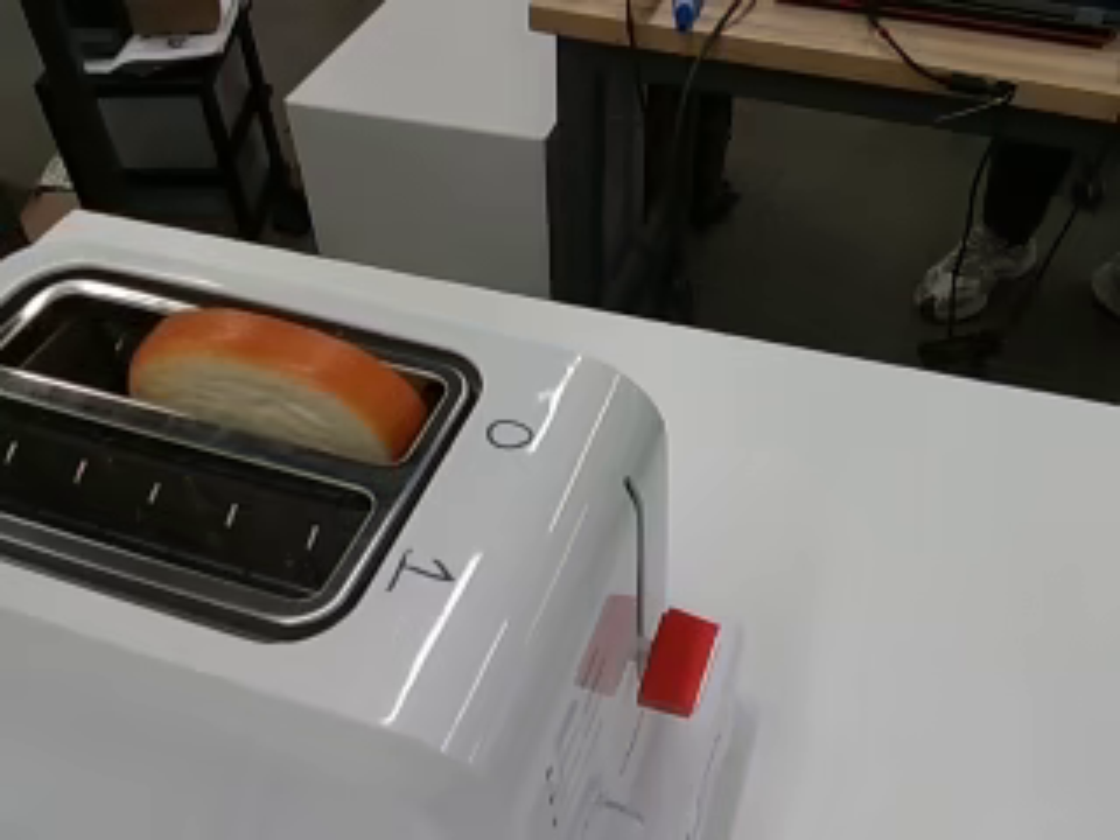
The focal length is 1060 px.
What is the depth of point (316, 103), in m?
1.462
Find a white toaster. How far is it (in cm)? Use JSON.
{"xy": [271, 638], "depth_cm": 25.2}
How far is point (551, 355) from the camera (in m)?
0.320
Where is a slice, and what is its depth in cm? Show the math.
Pixel: (236, 369)
Edge pixels: (140, 344), (425, 417)
Size in pixels = √((425 - 140)² + (417 - 344)²) = 294 px
Actual size ≈ 9.1 cm
Depth = focal length · actual size / size in pixels = 1060 · 9.1 / 294 = 32.8 cm
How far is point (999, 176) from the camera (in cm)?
181.2
